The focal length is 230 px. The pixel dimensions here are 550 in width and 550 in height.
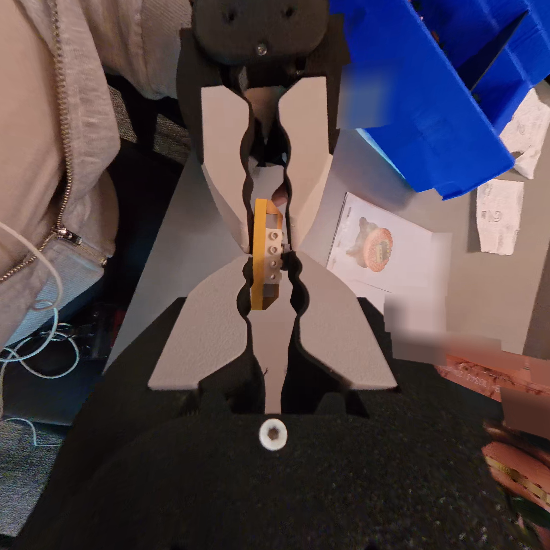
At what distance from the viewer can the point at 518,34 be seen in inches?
10.61

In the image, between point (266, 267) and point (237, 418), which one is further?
point (266, 267)

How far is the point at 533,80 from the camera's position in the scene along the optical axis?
290 mm

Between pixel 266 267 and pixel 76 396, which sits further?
pixel 76 396

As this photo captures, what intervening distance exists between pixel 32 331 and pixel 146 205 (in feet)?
0.628

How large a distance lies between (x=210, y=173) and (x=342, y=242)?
0.630 ft

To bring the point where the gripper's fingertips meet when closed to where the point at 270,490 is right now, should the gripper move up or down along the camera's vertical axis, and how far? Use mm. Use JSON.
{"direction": "down", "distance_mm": 49}

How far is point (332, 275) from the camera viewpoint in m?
0.106

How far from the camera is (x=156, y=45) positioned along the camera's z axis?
0.181 m

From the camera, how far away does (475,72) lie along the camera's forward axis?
0.813 ft

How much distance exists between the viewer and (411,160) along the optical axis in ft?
0.875

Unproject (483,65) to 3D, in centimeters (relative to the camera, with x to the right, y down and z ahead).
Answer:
(22.2, -22.3, 24.6)

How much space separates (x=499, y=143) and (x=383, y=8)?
0.471 feet

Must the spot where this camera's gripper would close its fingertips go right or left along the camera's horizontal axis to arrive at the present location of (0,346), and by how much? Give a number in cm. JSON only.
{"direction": "left", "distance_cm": 18.3}

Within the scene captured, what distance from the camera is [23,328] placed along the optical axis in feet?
0.689

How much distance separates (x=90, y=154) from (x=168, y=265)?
0.336 feet

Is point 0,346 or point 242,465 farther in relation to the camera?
point 0,346

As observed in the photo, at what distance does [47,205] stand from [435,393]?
0.731 ft

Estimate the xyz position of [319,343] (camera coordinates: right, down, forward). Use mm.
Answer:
(14, 22, 74)

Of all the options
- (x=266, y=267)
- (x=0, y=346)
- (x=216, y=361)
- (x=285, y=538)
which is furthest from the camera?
(x=0, y=346)

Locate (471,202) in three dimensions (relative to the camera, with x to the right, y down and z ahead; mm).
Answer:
(288, -106, 338)

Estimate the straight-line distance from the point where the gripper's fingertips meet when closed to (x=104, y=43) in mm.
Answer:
222

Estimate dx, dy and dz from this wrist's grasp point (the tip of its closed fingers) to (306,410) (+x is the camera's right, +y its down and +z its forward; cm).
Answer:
(3.6, 16.1, 11.3)

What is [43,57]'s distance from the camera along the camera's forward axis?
0.389 feet

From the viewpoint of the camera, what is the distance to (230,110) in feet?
0.413

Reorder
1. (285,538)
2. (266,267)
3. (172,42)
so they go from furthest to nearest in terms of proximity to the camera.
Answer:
(172,42) → (266,267) → (285,538)

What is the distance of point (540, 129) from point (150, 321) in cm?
62.7
